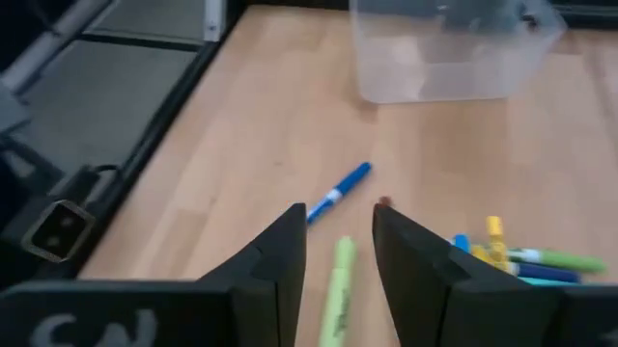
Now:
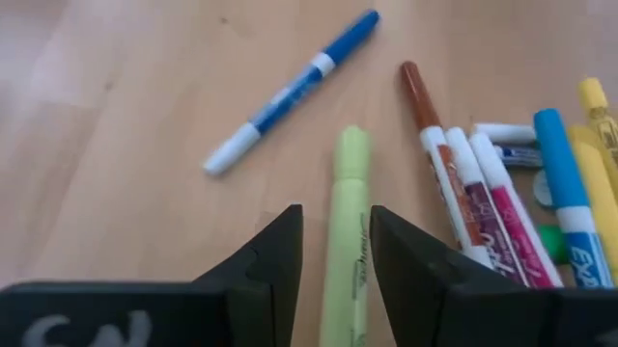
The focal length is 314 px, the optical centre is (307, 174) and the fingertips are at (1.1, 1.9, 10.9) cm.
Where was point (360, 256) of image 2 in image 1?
[341, 314]
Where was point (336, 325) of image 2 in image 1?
out of view
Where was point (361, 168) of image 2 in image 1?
[348, 262]
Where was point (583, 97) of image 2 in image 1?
[486, 227]
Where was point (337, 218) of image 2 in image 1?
[331, 290]
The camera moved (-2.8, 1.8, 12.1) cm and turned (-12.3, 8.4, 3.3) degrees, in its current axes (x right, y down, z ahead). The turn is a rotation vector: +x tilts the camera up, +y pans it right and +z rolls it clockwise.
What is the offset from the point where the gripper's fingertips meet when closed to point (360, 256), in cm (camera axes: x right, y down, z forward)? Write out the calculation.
Match in image 1: (341, 314)
Lens distortion: small
With the camera's turn undone = (341, 314) rotated by (12.3, -8.4, -3.3) degrees = (300, 238)
Parallax in x = 300 - 360 = -60 px
Pixels from centre = 300 - 307 = -7 px
Depth = (focal length × move right - pixels from centre × move ahead) / parallax = (314 × (-2.8) - (-7) × 12.1) / (-60) = (-879.2 - (-84.7)) / (-60) = -794.5 / (-60) = 13.2 cm
Right of the camera = (x - centre x) × depth / focal length = (360 - 307) × 13.2 / 314 = 2.2 cm
Down from the camera = (y - centre y) × depth / focal length = (256 - 174) × 13.2 / 314 = 3.4 cm
Offset = (right, down, depth) - fingertips = (2.2, 3.4, 13.2) - (1.1, 1.9, 10.9) = (1.1, 1.5, 2.3) cm
Is that point where the fingertips would close? no
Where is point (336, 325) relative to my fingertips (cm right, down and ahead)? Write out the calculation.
Match in image 1: out of view, so can't triangulate
Estimated depth ≈ 12.4 cm
Right of the camera = (x - centre x) × depth / focal length = (336 - 307) × 12.4 / 314 = 1.1 cm
Down from the camera = (y - centre y) × depth / focal length = (325 - 174) × 12.4 / 314 = 6.0 cm
Offset = (right, down, depth) - fingertips = (1.1, 6.0, 12.4) - (1.1, 1.9, 10.9) = (0.0, 4.1, 1.5) cm
Is that point where the fingertips would close? no
